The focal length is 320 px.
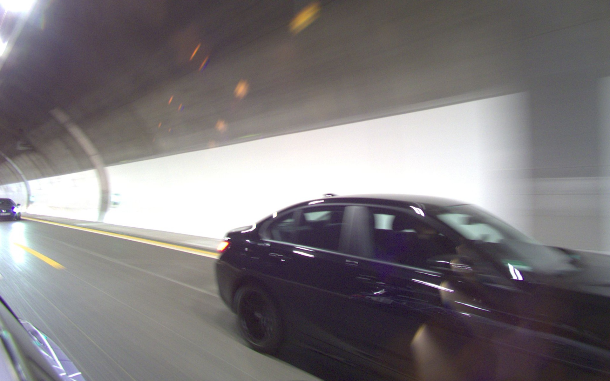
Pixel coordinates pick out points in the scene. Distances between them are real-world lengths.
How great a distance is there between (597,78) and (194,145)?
34.2ft

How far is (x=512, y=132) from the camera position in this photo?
5.25 metres

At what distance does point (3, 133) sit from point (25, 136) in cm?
379

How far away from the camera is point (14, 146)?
25033mm

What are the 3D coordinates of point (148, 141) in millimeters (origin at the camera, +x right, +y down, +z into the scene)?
(-6288, -1942, 13142)

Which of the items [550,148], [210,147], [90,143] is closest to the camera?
[550,148]

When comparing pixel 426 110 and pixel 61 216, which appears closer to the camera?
pixel 426 110

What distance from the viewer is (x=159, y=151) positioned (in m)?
13.0

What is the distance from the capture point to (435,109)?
593cm

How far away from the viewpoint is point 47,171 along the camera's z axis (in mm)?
24422

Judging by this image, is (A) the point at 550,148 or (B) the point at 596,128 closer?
(B) the point at 596,128

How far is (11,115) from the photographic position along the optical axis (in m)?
19.4

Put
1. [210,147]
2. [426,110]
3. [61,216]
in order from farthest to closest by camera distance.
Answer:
1. [61,216]
2. [210,147]
3. [426,110]

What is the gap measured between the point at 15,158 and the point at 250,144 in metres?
29.8

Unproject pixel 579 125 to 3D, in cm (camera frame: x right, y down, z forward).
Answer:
(412, -92, 468)

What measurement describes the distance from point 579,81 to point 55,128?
22.4 metres

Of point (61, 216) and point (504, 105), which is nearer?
point (504, 105)

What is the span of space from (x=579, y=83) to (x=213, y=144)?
913 cm

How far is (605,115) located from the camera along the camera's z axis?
178 inches

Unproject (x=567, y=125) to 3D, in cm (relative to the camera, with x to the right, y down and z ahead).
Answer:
(403, -93, 478)

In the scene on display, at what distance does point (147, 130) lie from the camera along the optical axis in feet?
41.7

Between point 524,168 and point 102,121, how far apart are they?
52.5 feet

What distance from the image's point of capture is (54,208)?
24474 millimetres
